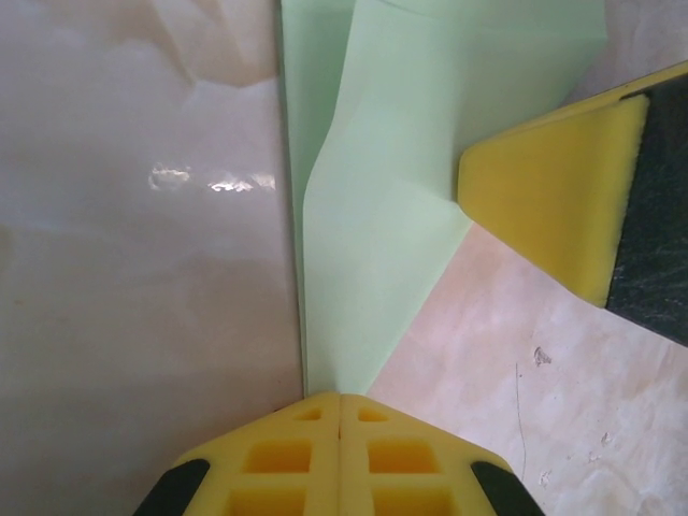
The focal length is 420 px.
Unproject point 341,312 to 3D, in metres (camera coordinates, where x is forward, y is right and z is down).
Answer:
(0.090, 0.001, 0.011)

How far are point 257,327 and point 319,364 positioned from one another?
17 millimetres

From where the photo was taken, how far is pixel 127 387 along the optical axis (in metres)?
0.07

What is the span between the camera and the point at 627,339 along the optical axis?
17.5cm

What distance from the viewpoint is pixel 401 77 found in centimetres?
8.7

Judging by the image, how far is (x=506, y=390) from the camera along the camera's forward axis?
13.2cm

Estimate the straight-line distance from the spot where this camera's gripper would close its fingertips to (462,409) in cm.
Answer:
4.6

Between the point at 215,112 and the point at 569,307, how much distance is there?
130mm

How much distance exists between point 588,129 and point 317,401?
0.224 ft

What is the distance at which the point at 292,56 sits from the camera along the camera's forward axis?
73 millimetres

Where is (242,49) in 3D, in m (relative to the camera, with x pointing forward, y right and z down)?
(0.069, -0.016, -0.035)

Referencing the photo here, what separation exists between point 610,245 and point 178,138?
70 millimetres

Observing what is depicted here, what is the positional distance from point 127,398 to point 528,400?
0.12 m

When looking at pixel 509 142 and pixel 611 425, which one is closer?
pixel 509 142

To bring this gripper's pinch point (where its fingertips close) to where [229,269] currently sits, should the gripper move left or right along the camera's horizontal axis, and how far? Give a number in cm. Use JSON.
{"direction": "left", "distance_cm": 2.0}

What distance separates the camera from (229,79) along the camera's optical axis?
6.9cm

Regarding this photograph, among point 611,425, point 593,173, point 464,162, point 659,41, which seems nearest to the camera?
point 593,173

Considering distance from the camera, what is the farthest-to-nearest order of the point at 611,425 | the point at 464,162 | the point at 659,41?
the point at 611,425, the point at 659,41, the point at 464,162

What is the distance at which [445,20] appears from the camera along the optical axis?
89 millimetres

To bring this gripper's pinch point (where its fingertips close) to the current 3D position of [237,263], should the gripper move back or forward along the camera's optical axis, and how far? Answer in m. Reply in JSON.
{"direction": "back", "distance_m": 0.018}

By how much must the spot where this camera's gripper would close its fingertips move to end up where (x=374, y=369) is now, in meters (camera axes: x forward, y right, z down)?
(0.005, 0.008, -0.009)

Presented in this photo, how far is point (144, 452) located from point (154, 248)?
3.6 centimetres

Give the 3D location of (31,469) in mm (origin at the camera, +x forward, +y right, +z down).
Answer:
(64, -47, 32)

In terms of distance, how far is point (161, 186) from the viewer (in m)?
0.07

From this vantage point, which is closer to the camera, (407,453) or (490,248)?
(407,453)

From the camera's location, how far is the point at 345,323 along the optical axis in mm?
91

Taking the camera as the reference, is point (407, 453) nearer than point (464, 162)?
Yes
